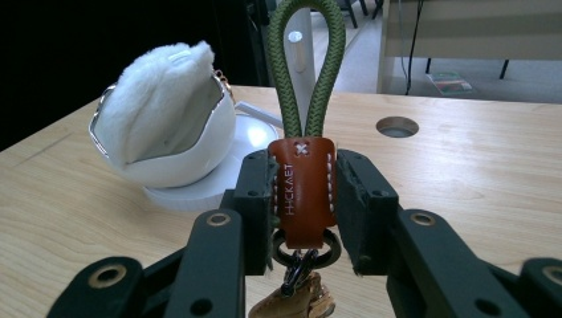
lens-to-pixel (114, 203) distance = 31.0 centimeters.
dist pixel (357, 211) to pixel (228, 43) = 141.3 centimeters.
pixel (13, 224) depth value = 30.5 centimeters.
pixel (357, 211) distance from lens = 7.6 centimeters.
Euclidean pixel (114, 203)–pixel (92, 43) = 102.4 centimeters.
closest to lens, pixel (92, 43) or pixel (464, 139) = Pixel (464, 139).
